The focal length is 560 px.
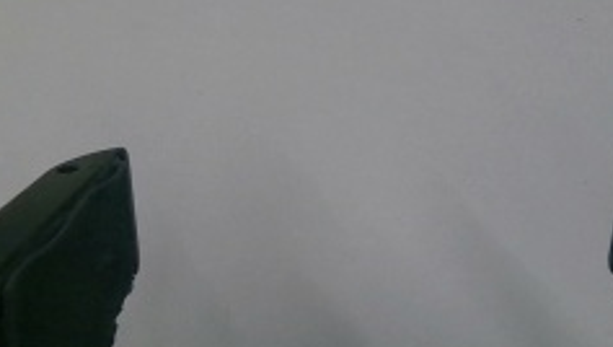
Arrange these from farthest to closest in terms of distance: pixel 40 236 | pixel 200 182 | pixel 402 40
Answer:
pixel 402 40 > pixel 200 182 > pixel 40 236

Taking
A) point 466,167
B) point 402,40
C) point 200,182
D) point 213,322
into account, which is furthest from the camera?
point 402,40

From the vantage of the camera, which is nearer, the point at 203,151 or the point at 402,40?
the point at 203,151

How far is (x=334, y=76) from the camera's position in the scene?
182 millimetres

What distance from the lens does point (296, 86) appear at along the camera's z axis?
0.175 metres

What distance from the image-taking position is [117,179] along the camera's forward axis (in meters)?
0.087

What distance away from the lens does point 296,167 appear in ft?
0.510

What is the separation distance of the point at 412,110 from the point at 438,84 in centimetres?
1.9

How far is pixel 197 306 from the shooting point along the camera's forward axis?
12.6 cm

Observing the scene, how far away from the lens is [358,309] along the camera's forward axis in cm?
13.4

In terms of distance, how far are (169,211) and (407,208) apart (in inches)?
2.50

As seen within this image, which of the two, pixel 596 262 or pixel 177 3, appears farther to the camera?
pixel 177 3

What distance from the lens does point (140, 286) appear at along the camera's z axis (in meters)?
0.127

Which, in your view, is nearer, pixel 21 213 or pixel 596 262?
pixel 21 213

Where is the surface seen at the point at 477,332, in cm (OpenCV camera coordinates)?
(4.2, 3.8, 13.7)

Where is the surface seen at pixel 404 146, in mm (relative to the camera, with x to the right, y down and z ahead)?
(30, -8, 170)

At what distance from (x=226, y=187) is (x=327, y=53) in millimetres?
66

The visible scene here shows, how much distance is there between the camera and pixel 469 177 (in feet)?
0.550

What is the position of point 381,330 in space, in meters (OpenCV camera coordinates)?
(0.018, 0.036, 0.132)

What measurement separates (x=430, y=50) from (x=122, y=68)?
0.350ft

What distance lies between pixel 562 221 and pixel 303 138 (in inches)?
3.18

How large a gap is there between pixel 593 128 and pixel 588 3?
0.285 ft

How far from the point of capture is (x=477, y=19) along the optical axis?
221mm
